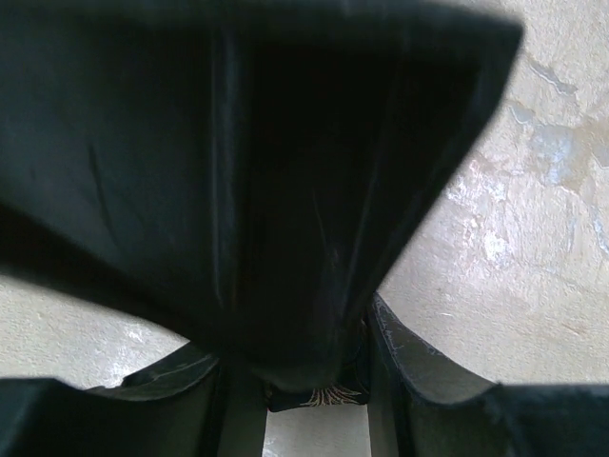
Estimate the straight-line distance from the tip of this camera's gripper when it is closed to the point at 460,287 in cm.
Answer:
5.4

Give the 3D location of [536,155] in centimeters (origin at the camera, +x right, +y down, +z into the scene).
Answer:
(9.2, -2.9, 15.5)

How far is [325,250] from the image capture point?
6.9 cm

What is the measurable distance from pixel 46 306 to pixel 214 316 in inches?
4.50

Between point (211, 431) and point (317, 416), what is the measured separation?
0.090 m

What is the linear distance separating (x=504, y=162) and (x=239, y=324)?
0.127 metres

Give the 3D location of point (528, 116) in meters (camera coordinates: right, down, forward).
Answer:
(0.089, -0.044, 0.155)

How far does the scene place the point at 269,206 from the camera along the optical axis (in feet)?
0.209

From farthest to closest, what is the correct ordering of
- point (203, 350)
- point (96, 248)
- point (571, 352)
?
point (571, 352) > point (203, 350) > point (96, 248)

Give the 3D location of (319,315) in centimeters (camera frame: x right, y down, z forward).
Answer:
(0.3, 1.7, 7.8)

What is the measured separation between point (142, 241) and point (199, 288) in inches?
0.48

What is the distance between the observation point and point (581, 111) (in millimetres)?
155

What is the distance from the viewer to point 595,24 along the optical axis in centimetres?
15.6

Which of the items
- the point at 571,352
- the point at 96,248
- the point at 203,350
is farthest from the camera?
the point at 571,352

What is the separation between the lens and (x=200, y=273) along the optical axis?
69 mm

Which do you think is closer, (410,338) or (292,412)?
(410,338)

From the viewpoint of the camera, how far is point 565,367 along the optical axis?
15.0cm

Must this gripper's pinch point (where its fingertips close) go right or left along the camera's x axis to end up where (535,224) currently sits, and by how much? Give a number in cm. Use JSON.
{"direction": "right", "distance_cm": 8.5}

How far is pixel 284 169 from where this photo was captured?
2.39 inches

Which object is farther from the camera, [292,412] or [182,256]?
[292,412]

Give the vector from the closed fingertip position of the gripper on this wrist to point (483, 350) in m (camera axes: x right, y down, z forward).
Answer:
(0.063, 0.022, 0.004)

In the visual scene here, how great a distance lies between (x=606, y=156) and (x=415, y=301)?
3.81 inches

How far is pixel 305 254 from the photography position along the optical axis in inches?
2.73

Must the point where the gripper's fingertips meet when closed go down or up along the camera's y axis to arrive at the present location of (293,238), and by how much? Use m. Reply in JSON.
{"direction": "up", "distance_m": 0.023}

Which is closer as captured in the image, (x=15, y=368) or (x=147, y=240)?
(x=147, y=240)

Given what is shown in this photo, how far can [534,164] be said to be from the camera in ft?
0.507

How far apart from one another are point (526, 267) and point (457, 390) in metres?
0.111
